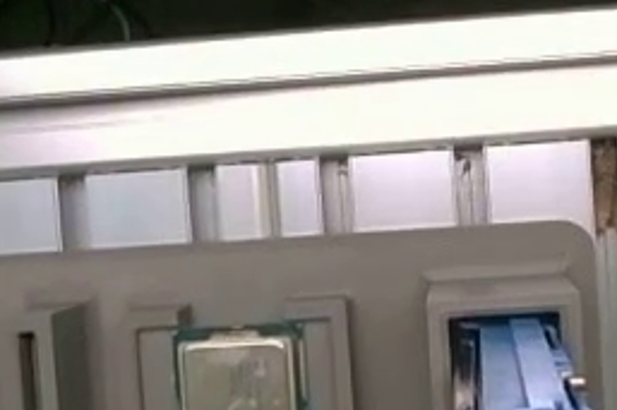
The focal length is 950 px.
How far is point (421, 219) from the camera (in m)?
0.28
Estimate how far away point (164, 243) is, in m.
0.28
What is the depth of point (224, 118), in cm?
28.3
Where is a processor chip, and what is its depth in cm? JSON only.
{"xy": [236, 372], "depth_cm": 26.2}
